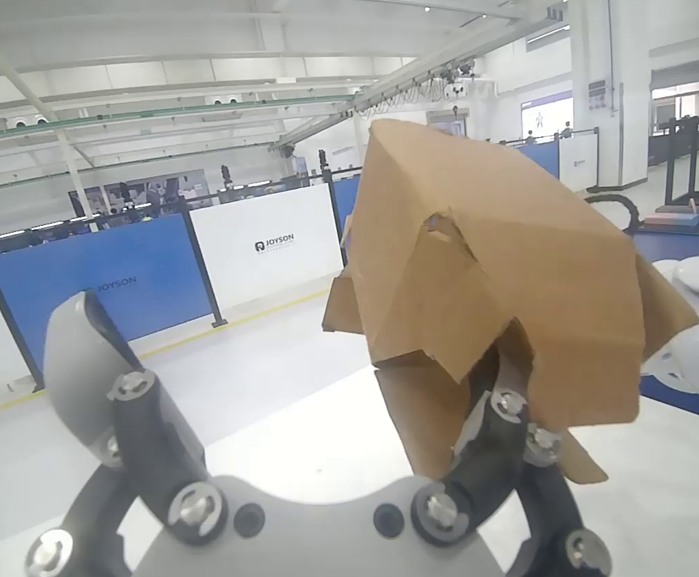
Please tell me whether the spot at x=653, y=240 or the spot at x=261, y=92 is farther from the camera.
the spot at x=261, y=92
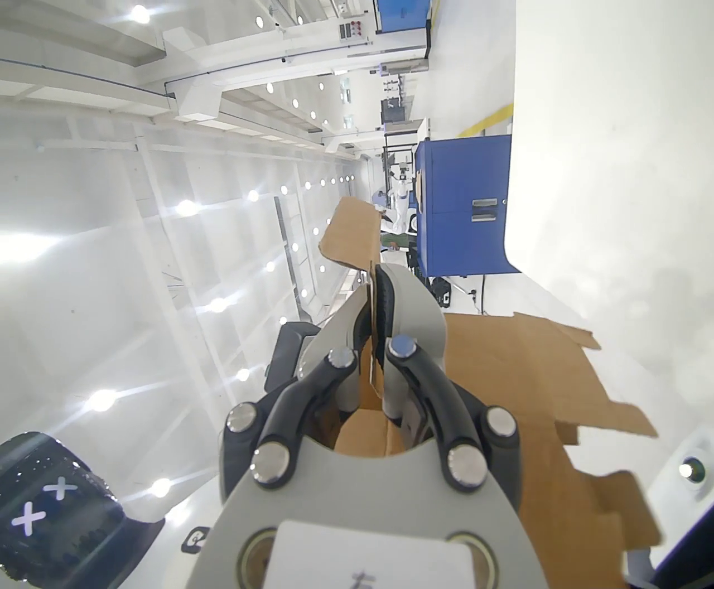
Please tell me whether the spot at x=319, y=287 or the spot at x=361, y=334 is farther from the camera.
the spot at x=319, y=287
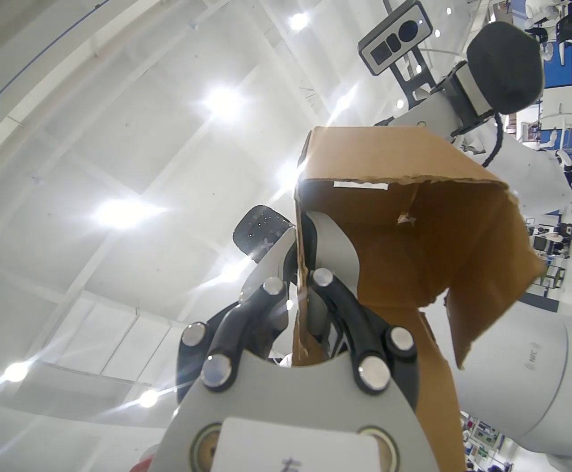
Please tell me whether the spot at x=318, y=35 or the carton at x=402, y=179 is farther from the camera.
the spot at x=318, y=35
